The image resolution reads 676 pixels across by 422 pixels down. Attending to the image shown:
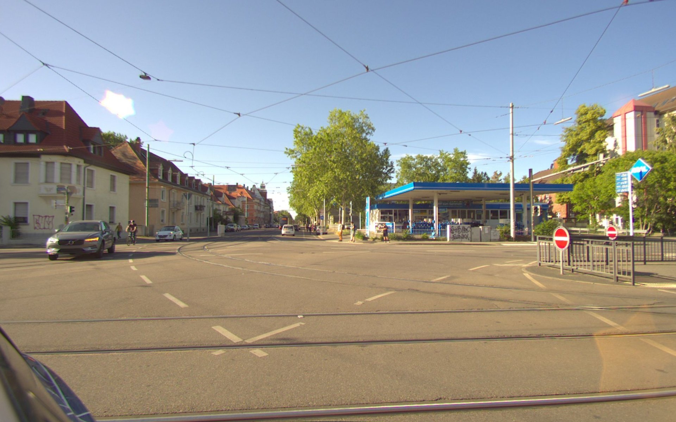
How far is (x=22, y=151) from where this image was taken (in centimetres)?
3039

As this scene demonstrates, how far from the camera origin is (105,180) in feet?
119

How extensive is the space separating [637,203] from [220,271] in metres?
47.3

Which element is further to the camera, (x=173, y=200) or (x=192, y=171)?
(x=173, y=200)

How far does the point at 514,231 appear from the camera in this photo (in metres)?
30.8

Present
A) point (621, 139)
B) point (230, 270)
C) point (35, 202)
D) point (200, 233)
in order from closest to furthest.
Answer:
point (230, 270) → point (35, 202) → point (621, 139) → point (200, 233)

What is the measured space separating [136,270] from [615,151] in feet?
238

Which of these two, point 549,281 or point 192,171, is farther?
point 192,171

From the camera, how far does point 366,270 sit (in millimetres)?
11446

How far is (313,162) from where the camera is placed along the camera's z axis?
4646cm

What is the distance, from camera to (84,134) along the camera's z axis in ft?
117

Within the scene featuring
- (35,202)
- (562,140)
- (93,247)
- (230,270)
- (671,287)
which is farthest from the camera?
(562,140)

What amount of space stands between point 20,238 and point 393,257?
104 ft

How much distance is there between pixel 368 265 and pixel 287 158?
42644 millimetres

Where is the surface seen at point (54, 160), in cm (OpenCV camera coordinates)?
(-2355, -404, 2968)

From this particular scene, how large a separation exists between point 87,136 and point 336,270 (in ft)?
116

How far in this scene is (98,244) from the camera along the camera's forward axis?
15655 millimetres

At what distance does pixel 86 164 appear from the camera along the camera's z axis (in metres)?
31.9

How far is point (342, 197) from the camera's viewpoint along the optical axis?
49861 mm

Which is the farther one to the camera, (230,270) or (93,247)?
(93,247)

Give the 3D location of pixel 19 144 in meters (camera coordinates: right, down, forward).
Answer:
(-27.68, -5.59, 31.02)

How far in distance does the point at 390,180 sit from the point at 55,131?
3892 cm

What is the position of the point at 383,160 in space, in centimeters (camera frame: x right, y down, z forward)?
(677, -645, 4675)
